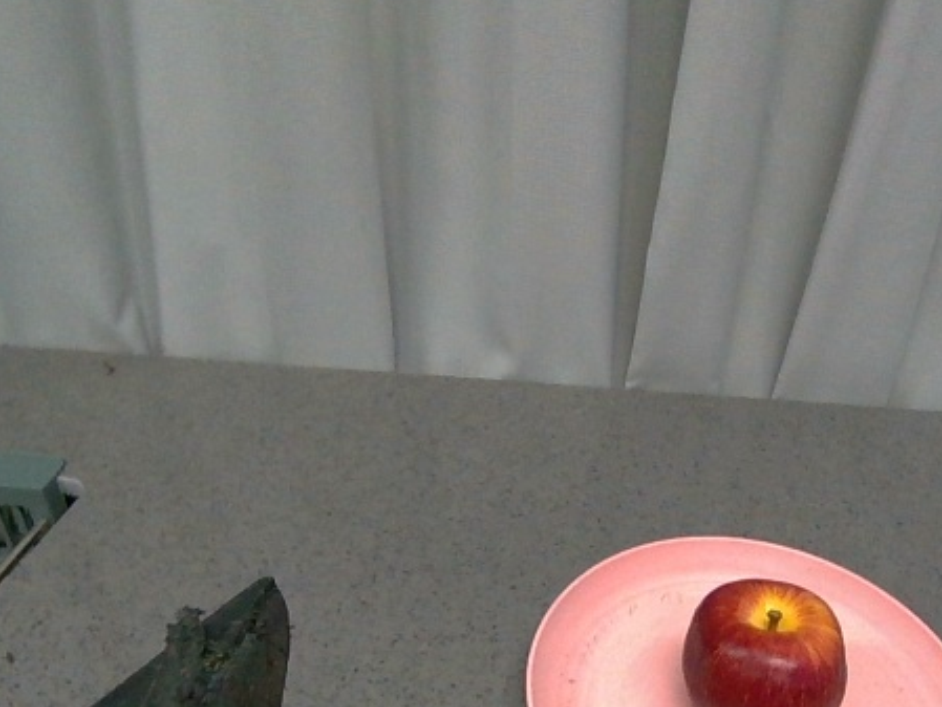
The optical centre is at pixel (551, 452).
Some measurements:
Quick one: the apple relative to the gripper fingertips, in mm, axes x right, y up, z forward? (86, -70, 275)
